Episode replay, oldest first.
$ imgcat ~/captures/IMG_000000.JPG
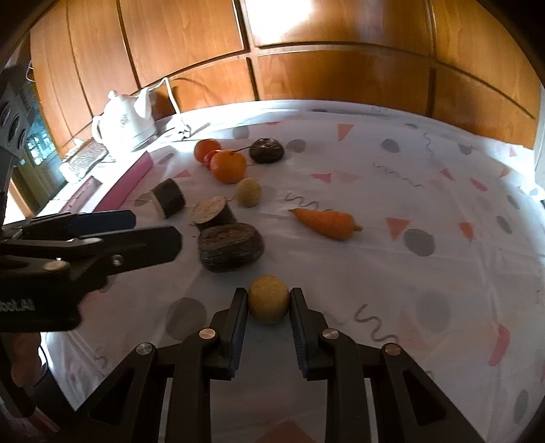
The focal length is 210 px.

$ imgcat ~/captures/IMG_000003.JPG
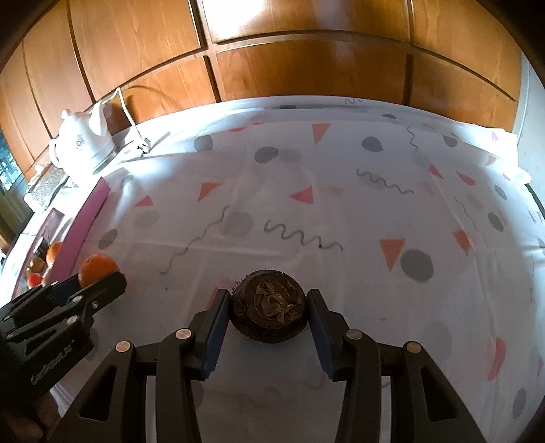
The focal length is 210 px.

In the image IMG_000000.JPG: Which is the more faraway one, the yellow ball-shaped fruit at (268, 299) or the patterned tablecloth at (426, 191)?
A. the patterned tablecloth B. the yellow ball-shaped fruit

A.

